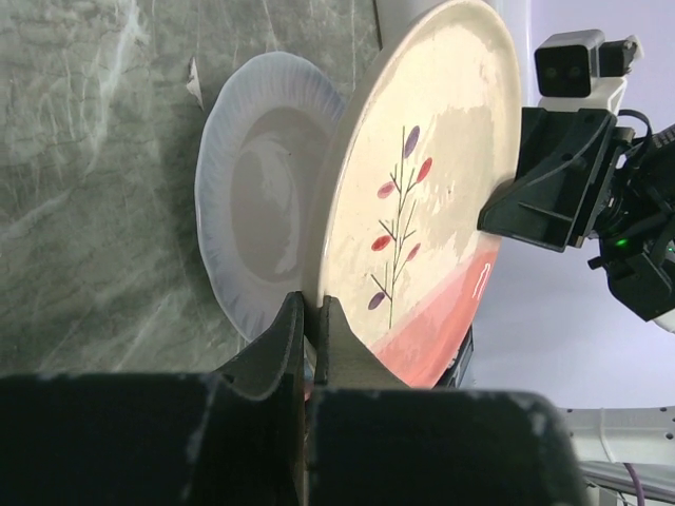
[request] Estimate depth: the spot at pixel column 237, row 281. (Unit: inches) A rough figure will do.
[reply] About 8in.
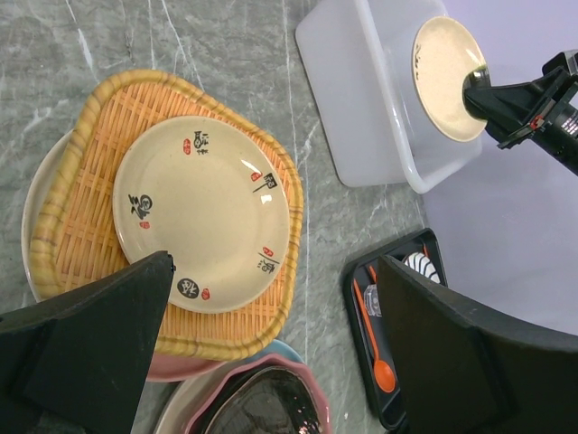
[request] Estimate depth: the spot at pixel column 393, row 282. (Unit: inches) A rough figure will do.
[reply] About 5in.
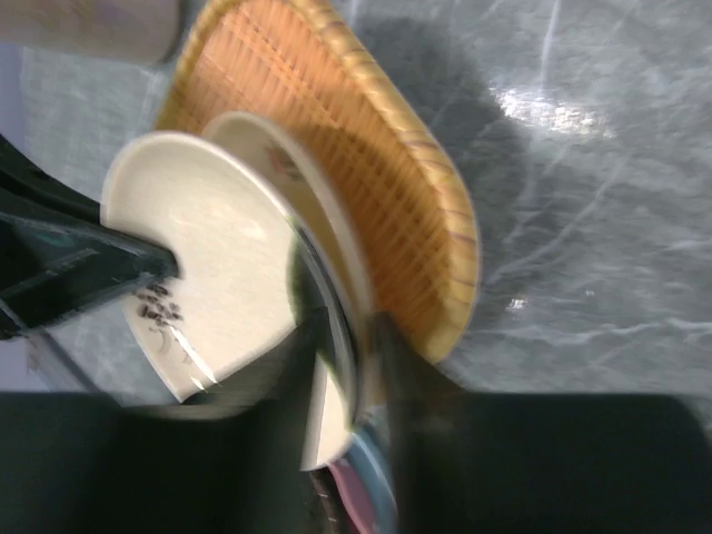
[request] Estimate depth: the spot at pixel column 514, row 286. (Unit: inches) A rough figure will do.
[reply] About 9in.
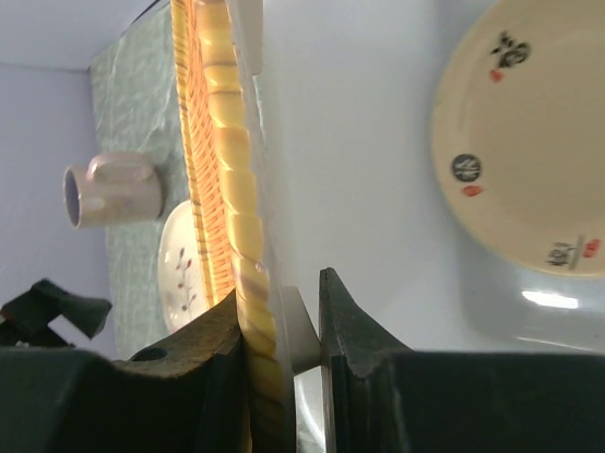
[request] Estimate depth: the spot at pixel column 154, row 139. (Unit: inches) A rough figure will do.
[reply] About 25in.
